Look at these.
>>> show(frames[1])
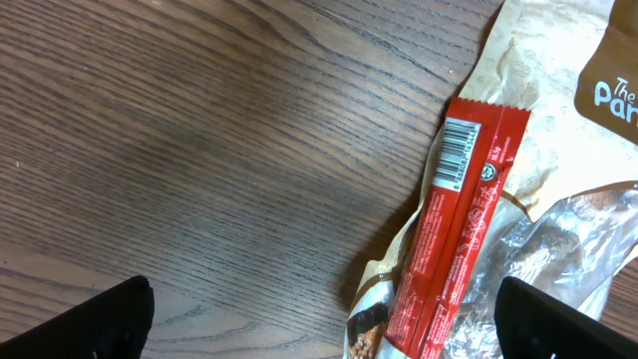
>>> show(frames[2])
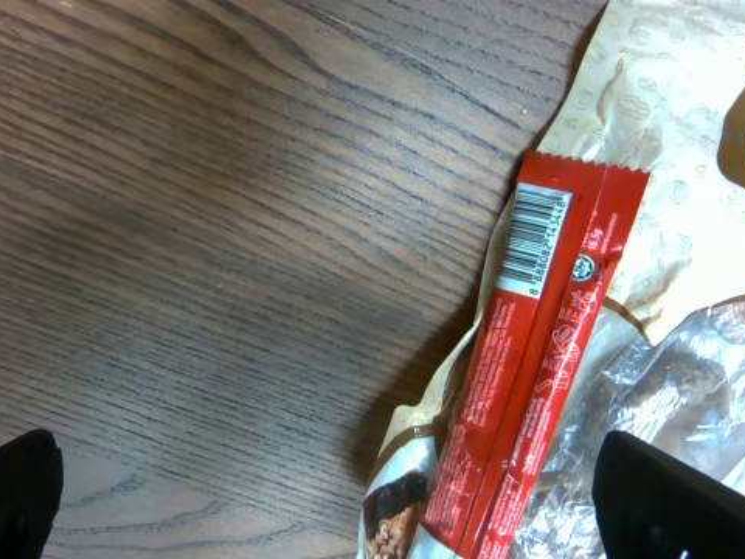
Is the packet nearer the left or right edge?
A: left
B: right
B
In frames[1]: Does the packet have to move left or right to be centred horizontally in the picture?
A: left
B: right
A
